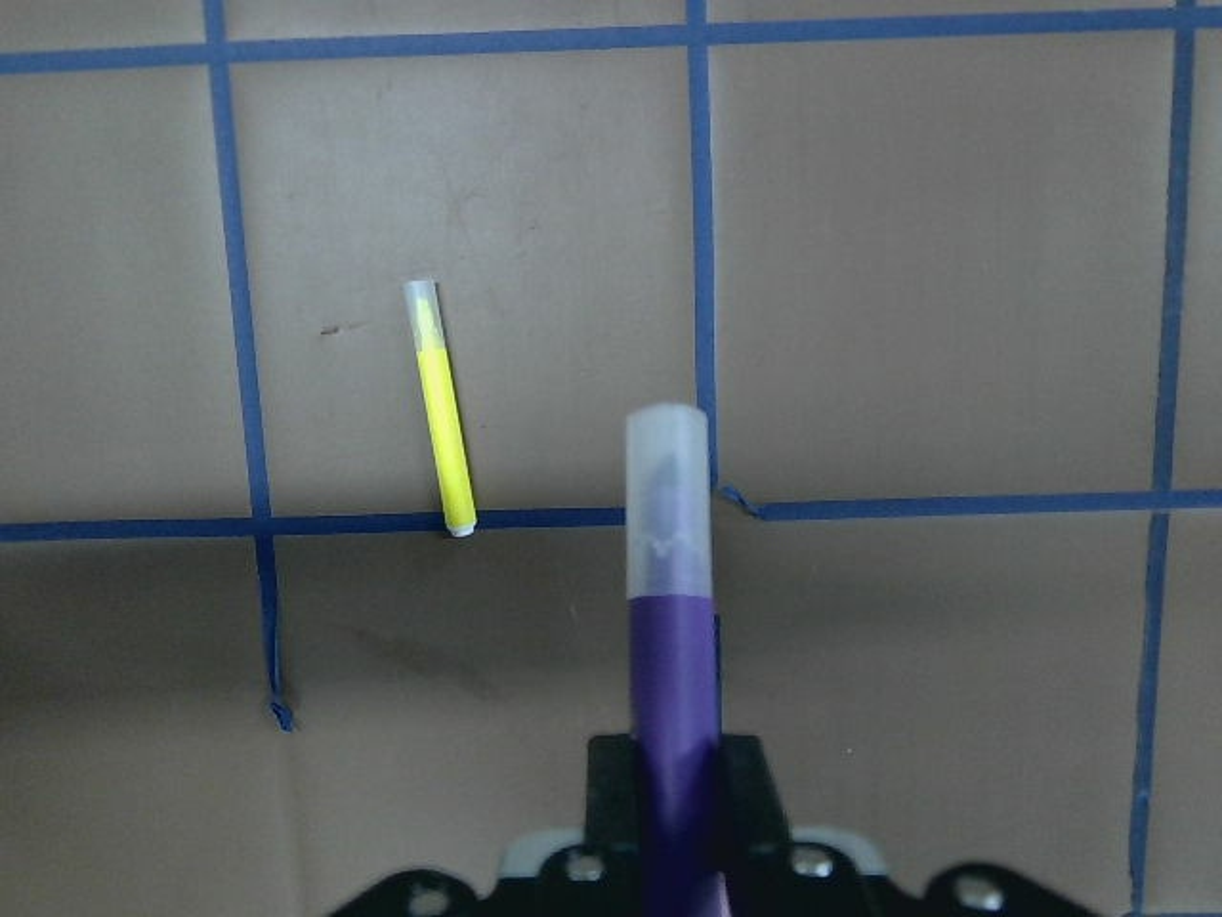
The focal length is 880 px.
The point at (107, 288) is 0 millimetres above the table.
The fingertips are 310 millimetres off the table.
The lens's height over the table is 461 millimetres.
